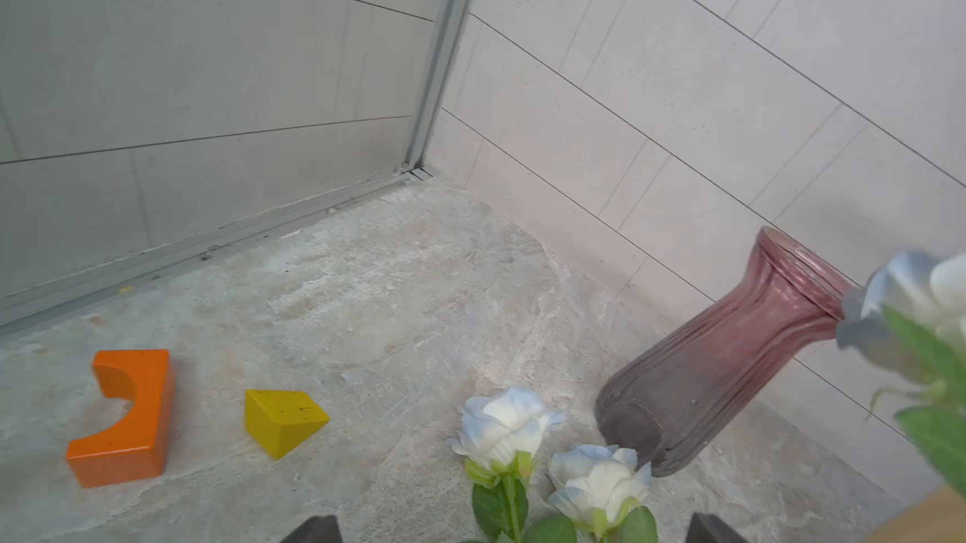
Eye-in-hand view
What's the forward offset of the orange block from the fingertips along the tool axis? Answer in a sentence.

The forward distance from the fingertips along the tool axis to the orange block is 69 millimetres.

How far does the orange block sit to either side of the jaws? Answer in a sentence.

The TCP must translate sideways to align with the orange block, by 191 millimetres left.

